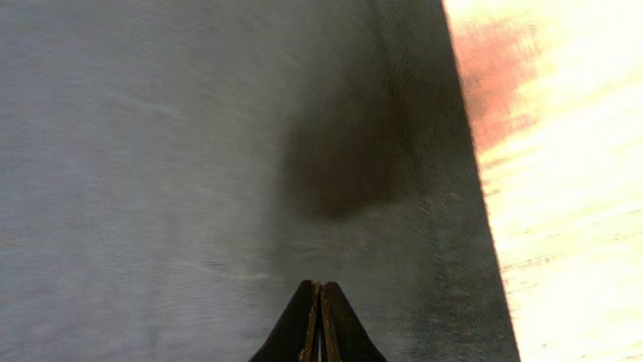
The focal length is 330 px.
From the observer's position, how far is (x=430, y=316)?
12.5cm

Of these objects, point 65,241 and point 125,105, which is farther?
point 65,241

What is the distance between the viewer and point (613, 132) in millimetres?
95

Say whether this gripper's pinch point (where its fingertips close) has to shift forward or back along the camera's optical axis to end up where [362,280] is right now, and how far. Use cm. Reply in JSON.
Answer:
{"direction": "forward", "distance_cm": 2.8}

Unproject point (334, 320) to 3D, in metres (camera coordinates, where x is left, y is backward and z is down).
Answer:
(-0.003, -0.068, 0.029)

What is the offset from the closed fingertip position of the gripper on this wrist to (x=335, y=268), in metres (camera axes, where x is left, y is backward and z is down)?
(-0.006, -0.028, -0.001)

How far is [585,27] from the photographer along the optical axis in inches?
3.42

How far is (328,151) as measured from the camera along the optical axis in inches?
4.22

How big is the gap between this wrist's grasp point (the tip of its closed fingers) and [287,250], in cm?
3.1

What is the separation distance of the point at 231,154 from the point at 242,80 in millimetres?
25

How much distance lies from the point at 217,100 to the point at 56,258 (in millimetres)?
104

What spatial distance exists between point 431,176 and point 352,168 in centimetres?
2.6

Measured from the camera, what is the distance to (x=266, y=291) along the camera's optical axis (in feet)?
0.424

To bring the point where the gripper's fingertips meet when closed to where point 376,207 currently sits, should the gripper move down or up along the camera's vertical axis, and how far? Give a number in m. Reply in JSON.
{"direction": "up", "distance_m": 0.025}

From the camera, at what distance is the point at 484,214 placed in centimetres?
10.8

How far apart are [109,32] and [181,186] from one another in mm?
54

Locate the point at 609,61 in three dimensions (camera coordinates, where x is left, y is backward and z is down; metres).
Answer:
(-0.080, -0.089, -0.032)

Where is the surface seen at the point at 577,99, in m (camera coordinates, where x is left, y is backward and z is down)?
(-0.075, -0.093, -0.023)

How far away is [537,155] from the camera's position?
0.327 ft

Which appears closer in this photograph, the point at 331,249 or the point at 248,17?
the point at 248,17

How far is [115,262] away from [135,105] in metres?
0.069

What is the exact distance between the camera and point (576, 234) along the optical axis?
10.7 cm

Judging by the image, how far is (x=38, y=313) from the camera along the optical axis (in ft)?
0.493

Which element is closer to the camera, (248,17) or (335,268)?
(248,17)

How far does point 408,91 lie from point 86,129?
0.111 m
